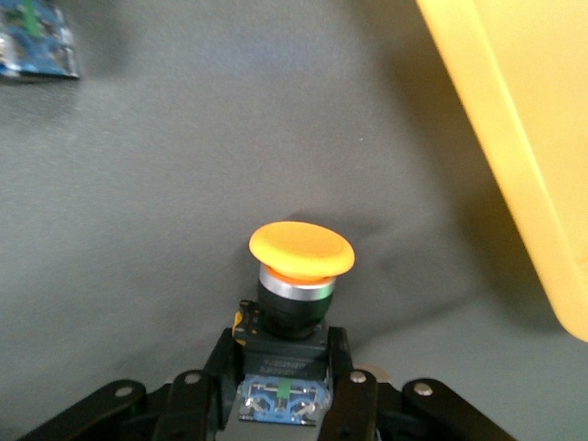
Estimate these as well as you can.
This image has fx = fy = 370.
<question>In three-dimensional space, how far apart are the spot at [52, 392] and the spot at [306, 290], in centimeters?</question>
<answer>14.5 cm</answer>
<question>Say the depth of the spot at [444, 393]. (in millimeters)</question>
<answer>104 mm</answer>
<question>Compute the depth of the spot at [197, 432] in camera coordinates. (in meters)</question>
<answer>0.085 m</answer>
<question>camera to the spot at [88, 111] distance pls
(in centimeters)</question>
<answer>14.2 cm</answer>
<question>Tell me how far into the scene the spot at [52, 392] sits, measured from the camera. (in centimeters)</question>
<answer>18.0 cm</answer>
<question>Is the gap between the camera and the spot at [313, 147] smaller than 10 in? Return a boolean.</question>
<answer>true</answer>
